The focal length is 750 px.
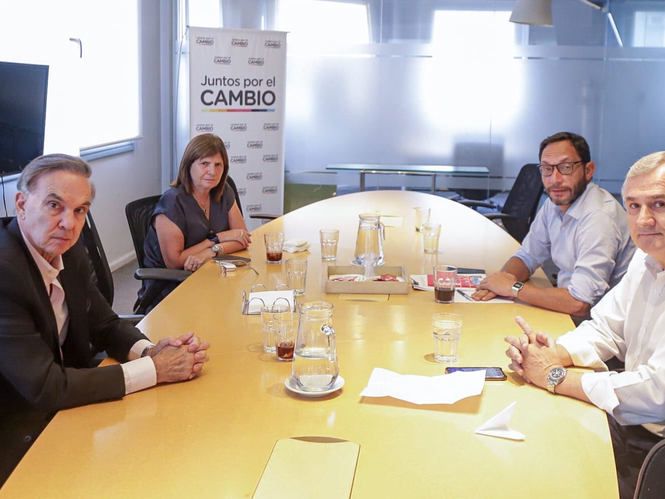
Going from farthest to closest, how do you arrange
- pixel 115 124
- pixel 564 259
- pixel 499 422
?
1. pixel 115 124
2. pixel 564 259
3. pixel 499 422

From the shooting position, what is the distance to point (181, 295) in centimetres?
268

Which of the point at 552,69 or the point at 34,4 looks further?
the point at 552,69

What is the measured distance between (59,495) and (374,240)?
1872 mm

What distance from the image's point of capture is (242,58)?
261 inches

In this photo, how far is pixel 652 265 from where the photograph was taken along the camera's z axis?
1.98 m

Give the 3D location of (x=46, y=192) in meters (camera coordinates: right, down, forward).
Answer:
(-0.75, -0.15, 2.00)

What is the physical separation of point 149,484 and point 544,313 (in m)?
1.55

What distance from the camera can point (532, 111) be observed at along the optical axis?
24.6ft

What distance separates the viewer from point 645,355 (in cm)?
196

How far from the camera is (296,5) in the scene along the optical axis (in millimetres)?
7504

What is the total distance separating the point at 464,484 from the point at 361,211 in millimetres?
3368

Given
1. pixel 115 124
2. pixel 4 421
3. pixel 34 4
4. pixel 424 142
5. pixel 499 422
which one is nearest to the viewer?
pixel 499 422

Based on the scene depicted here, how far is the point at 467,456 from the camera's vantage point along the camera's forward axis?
56.4 inches

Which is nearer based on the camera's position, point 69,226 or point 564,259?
point 69,226

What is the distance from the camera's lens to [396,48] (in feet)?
24.7

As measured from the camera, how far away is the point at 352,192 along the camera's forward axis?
308 inches

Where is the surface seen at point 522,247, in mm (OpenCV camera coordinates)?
(807, -6, 3165)

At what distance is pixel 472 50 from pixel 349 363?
6124mm

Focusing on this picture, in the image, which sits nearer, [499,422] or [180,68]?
[499,422]

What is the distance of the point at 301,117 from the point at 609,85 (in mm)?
3113

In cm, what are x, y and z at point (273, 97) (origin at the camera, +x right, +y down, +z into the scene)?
(-53, -137, 680)

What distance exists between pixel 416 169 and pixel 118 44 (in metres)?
2.90
